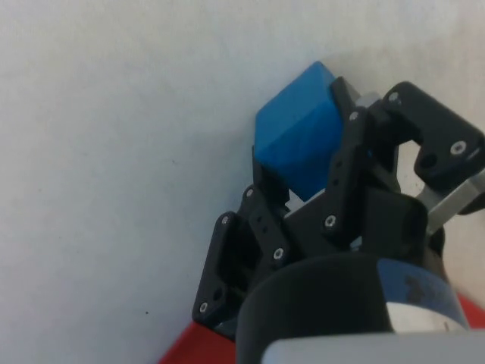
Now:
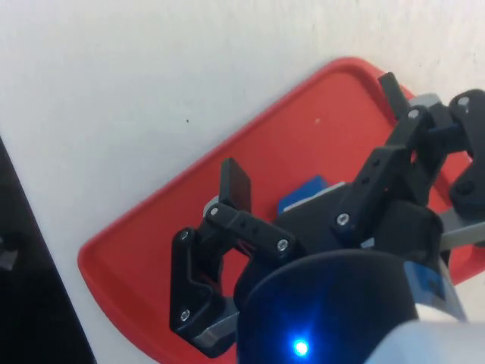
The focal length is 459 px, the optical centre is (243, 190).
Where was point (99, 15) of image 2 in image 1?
[15, 255]
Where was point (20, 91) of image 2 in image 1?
out of view
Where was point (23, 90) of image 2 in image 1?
out of view
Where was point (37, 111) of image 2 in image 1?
[5, 337]
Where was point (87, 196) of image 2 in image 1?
out of view
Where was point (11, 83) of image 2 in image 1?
out of view
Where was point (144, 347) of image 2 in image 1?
out of view
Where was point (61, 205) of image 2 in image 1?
out of view
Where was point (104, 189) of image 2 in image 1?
out of view
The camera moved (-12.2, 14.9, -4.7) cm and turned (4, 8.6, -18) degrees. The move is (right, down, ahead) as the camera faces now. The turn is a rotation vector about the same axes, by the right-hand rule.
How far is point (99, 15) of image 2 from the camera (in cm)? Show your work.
In image 1: (15, 255)
Lens distortion: small
Corrected for the turn = (15, 255) rotated by (-4, -8.6, 18) degrees = (-95, 202)
Shift in x = -95 − 99 = -194 px
Pixels from centre = -95 − 243 = -338 px
Depth = (focal length × move right − pixels from centre × move ahead) ÷ shift = (459 × (-12.2) − (-338) × (-4.7)) ÷ (-194) = (-5599.8 − 1588.6) ÷ (-194) = -7188.4 ÷ (-194) = 37.1 cm
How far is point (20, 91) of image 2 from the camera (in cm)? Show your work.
In image 1: out of view, so can't triangulate
Depth by eye ≈ 41.0 cm
